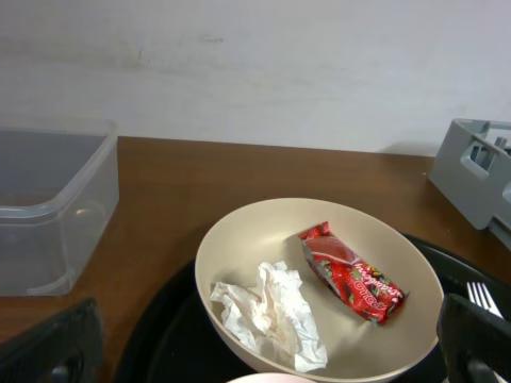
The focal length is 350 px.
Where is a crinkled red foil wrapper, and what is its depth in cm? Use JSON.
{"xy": [365, 290], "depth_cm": 29.7}
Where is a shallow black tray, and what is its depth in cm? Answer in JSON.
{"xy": [177, 351], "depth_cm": 25.8}
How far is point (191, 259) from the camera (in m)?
0.352
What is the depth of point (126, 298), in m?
0.301
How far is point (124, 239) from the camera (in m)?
0.366
